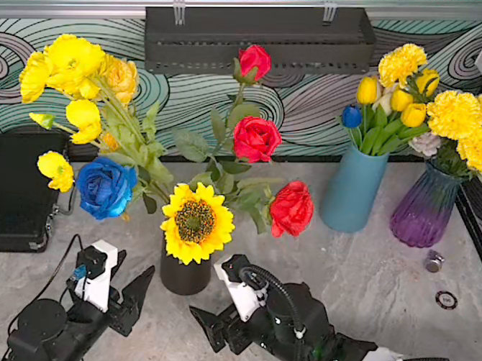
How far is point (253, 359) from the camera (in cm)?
92.4
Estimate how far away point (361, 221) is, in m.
1.093
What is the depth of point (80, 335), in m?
0.685
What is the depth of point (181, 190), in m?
0.621
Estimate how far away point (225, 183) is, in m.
0.739
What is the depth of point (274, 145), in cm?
64.1
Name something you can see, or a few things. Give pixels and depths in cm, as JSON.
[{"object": "teal ceramic vase", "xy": [349, 200], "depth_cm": 102.4}, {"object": "yellow tulip bouquet", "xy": [376, 122], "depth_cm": 89.3}]
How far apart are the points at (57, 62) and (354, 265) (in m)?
0.729
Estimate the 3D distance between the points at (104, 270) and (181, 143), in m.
0.195
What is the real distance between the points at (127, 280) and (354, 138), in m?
0.502
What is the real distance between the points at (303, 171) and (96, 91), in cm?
70.8
